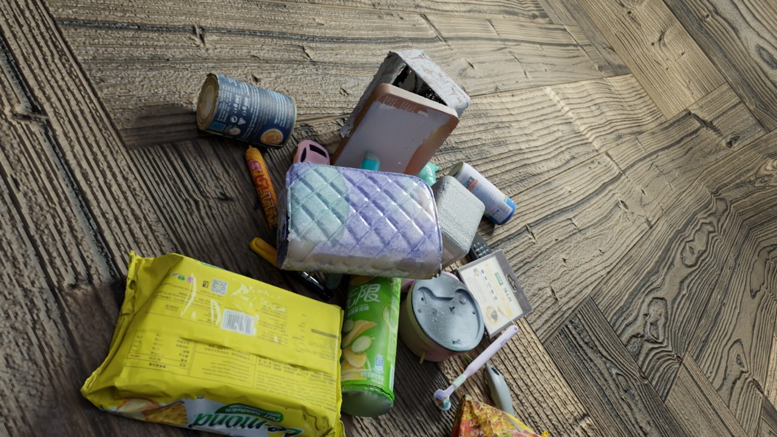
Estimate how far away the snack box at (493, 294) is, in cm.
86.7
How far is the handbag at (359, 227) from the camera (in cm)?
67.7
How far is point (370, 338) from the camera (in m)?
0.646
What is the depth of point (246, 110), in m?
0.696
